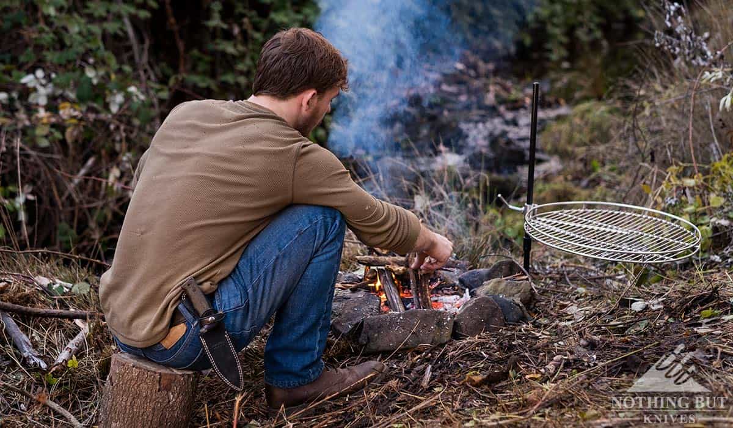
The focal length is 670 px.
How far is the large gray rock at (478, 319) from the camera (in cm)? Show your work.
Opposite edges: (453, 320), (505, 320)
Actual size ≈ 24.1 cm
Size in pixels = 505 - 453 = 52 px
Depth = focal length * actual size / size in pixels = 670 * 24.1 / 52 = 310.5 cm
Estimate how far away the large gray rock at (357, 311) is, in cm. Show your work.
Opposite edges: (331, 313), (380, 313)
Actual size ≈ 24.0 cm
Size in pixels = 380 - 331 = 49 px
Depth = focal length * actual size / size in pixels = 670 * 24.0 / 49 = 328.2 cm
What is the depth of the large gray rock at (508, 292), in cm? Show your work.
Opposite edges: (477, 288), (532, 300)
Actual size ≈ 28.8 cm
Size in pixels = sqrt((532 - 477)^2 + (300 - 288)^2) = 56 px
Depth = focal length * actual size / size in pixels = 670 * 28.8 / 56 = 344.6 cm
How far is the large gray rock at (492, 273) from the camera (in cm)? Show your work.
Opposite edges: (459, 284), (517, 263)
Actual size ≈ 34.1 cm
Size in pixels = sqrt((517 - 459)^2 + (284 - 263)^2) = 62 px
Depth = focal length * actual size / size in pixels = 670 * 34.1 / 62 = 368.5 cm
